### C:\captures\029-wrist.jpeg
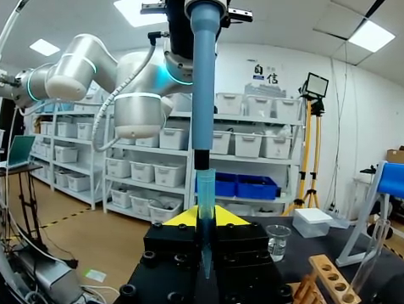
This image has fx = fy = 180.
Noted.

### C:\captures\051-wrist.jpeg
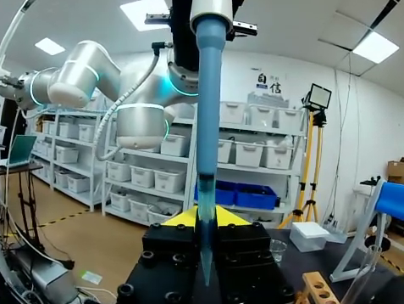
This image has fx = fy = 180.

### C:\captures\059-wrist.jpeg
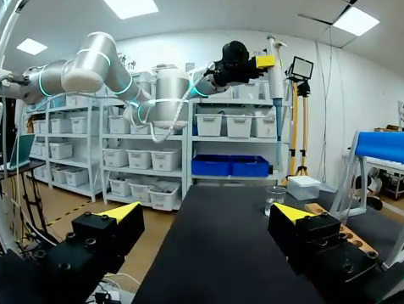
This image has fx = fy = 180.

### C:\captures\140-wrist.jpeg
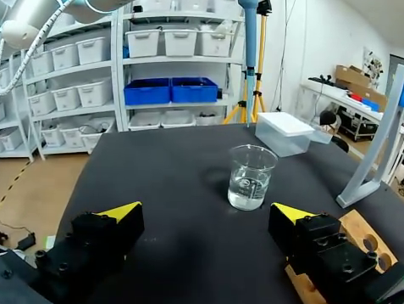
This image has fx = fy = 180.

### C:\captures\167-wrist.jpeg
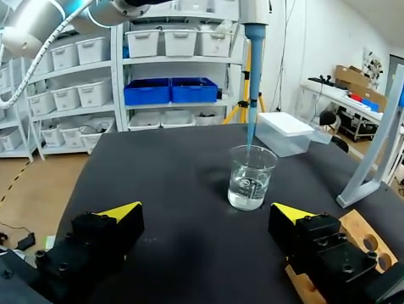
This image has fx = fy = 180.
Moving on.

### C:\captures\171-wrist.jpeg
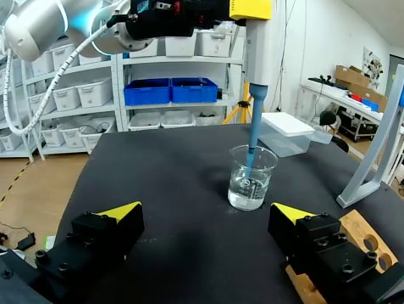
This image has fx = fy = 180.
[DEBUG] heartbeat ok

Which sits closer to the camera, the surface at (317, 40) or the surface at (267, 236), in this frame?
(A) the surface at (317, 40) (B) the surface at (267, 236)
(B)
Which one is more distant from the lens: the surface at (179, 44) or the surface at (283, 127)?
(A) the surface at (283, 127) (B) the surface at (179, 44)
(B)
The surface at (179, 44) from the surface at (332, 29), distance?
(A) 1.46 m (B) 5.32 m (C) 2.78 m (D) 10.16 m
(C)
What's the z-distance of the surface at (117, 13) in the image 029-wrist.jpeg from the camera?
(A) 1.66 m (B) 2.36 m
(A)
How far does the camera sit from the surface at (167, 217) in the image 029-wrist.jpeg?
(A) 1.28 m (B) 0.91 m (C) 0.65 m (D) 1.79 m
(D)
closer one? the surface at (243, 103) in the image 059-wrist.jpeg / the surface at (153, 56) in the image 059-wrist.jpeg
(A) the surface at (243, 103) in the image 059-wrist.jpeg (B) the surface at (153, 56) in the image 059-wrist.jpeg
(A)
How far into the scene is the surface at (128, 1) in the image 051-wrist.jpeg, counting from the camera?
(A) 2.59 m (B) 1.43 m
(B)
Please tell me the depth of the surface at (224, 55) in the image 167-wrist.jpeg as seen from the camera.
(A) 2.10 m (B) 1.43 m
(B)
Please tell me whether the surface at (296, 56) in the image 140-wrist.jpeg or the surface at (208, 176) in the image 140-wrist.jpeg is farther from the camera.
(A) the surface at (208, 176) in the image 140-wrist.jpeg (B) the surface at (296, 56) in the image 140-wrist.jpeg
(B)
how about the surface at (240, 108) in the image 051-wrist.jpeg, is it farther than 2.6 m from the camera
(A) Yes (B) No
(B)
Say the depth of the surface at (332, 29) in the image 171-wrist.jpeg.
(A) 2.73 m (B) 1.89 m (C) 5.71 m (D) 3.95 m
(B)
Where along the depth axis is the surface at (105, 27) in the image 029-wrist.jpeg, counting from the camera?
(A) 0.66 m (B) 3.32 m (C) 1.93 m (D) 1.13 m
(C)
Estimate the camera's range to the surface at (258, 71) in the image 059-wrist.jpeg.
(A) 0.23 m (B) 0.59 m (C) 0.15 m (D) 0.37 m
(D)
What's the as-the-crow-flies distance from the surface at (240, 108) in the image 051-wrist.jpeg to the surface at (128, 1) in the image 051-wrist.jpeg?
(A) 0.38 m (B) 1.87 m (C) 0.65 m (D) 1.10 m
(B)
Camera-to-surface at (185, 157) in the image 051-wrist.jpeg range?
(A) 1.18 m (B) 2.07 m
(B)
